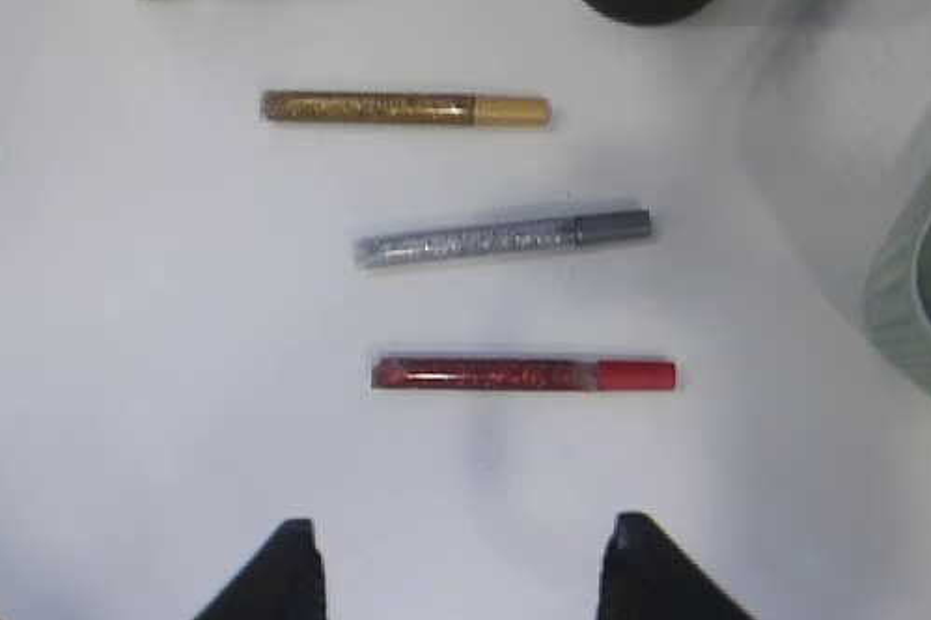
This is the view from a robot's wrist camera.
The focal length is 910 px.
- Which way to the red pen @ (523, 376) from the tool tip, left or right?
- Right.
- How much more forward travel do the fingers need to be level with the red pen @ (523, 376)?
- 25.2cm.
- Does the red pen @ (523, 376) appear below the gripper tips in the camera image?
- No.
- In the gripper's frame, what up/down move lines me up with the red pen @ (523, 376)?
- 9.9cm down.
